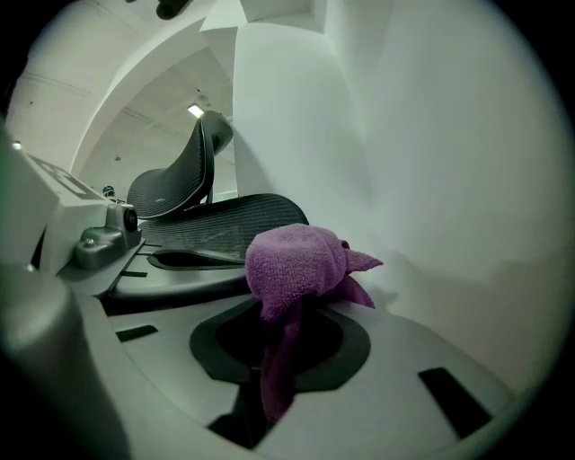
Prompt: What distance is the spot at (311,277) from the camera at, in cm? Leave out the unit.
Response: 7.9

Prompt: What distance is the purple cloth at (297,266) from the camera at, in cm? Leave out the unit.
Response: 8.2

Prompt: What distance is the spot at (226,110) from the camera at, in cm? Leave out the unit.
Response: 229.7

